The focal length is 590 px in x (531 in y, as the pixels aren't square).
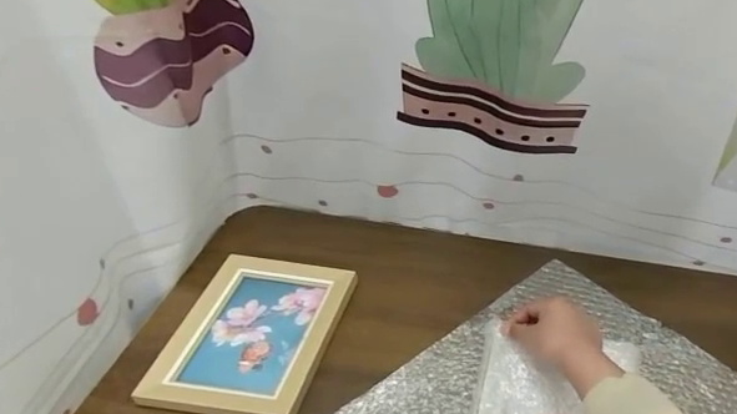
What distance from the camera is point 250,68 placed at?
64.8 cm

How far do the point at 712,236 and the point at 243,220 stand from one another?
568 millimetres

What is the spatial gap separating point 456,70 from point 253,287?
0.345m

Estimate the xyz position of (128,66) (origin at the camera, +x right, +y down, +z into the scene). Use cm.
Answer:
(-18.3, -12.4, 56.1)

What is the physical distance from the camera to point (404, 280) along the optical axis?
0.684 metres

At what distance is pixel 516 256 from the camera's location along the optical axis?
70.6 cm

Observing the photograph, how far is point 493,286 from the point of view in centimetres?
67.1

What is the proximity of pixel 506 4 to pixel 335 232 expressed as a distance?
0.391 meters

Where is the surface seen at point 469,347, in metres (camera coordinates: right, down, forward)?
(0.102, 0.164, 0.605)

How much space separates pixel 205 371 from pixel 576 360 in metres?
0.363

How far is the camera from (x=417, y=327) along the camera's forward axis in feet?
2.114

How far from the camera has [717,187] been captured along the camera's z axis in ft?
1.785

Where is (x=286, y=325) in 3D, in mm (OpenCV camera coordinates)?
(-82, 138, 655)

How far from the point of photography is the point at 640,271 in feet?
2.164

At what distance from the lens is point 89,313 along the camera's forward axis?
61.0 centimetres

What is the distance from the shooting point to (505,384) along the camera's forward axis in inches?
21.08

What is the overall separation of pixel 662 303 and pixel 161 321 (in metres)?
0.547

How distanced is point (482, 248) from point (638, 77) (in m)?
0.316
